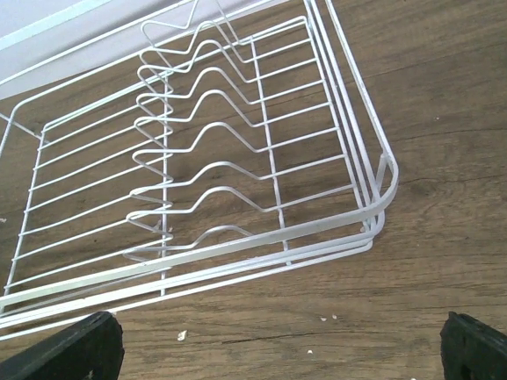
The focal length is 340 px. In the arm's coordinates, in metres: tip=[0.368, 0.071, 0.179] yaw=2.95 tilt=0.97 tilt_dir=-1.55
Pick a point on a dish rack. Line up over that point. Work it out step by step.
Dish rack: pixel (218, 170)
Spot straight below the gripper: (353, 371)
Gap right in the image ≈ -0.114 m
Gap up in the image ≈ 0.185 m
Image right, in the arm's axes = (cos(yaw), sin(yaw)) = (cos(2.95), sin(2.95)) = (-0.982, 0.190)
Image up, in the arm's axes = (-sin(yaw), cos(yaw)) = (-0.190, -0.982)
Move = gap right · image right + gap up · image up = -0.114 · (-0.982, 0.190) + 0.185 · (-0.190, -0.982) = (0.077, -0.203) m
Goal = tip + move = (0.368, 0.071) + (0.077, -0.203) = (0.445, -0.132) m
Distance to move = √(0.077² + (-0.203)²) = 0.217 m
Lined up to begin with (within 0.02 m)? 0.217 ≥ 0.02, so no
